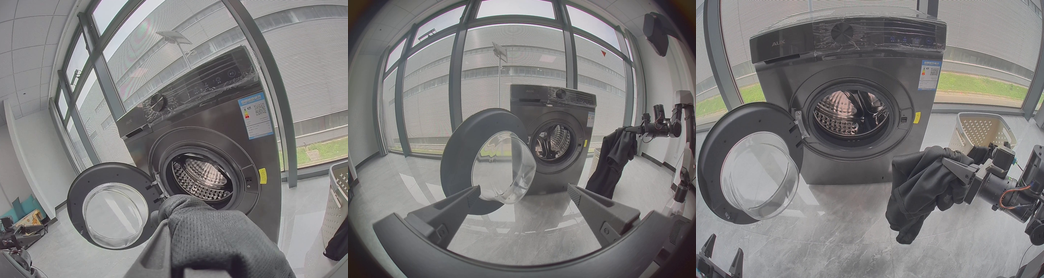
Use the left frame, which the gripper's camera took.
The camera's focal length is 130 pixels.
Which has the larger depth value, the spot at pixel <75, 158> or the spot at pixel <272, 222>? spot at pixel <75, 158>
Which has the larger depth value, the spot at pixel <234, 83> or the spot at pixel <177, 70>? spot at pixel <177, 70>
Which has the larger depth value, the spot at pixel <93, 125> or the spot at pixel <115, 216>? spot at pixel <93, 125>
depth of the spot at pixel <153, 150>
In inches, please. 20.6
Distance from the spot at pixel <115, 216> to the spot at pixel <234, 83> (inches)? 26.3
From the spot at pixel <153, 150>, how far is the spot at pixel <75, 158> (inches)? 143.3
